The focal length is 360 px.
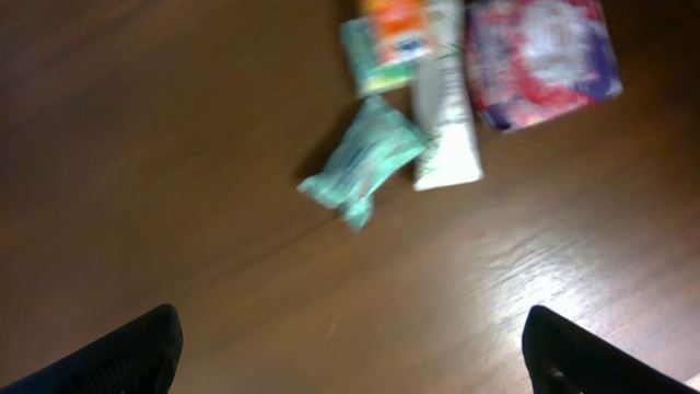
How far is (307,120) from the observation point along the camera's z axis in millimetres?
395

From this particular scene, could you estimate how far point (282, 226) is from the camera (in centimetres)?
40.1

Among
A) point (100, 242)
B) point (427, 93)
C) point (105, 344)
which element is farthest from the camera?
point (100, 242)

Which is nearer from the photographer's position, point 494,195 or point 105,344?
point 105,344

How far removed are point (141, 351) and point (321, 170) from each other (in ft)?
1.072

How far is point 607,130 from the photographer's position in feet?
1.338

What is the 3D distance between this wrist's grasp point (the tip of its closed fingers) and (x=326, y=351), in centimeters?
34.9

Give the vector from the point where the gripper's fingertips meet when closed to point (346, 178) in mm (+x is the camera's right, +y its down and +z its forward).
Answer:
(0, -52, 262)

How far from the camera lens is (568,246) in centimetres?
41.3

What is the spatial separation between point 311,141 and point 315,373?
26.8 centimetres

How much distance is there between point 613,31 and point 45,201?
66.9 centimetres

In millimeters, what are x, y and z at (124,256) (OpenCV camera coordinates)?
(-251, 69, 397)

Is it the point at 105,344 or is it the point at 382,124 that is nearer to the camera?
the point at 105,344

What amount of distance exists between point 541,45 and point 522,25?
0.027 m

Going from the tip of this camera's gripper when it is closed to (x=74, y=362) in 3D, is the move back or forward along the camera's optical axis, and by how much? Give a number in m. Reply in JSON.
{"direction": "back", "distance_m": 0.030}

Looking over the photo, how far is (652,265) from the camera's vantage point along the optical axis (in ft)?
1.372

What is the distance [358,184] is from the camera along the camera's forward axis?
1.173 ft

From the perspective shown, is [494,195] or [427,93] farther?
[494,195]

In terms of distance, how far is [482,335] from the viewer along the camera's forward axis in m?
0.416

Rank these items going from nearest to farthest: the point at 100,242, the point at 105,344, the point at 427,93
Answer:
the point at 105,344
the point at 427,93
the point at 100,242

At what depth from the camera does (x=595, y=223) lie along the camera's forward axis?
413 millimetres

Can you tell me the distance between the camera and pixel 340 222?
40.3 centimetres

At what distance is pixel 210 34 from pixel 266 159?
149 mm

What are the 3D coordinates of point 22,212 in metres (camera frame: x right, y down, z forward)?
(-0.361, 0.019, 0.391)

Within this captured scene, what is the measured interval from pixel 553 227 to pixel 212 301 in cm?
40.3

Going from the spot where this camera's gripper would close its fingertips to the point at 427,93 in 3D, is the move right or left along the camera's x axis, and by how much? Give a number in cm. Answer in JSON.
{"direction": "right", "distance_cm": 8.3}

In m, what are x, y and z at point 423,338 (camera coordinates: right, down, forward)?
(0.090, 0.167, 0.414)
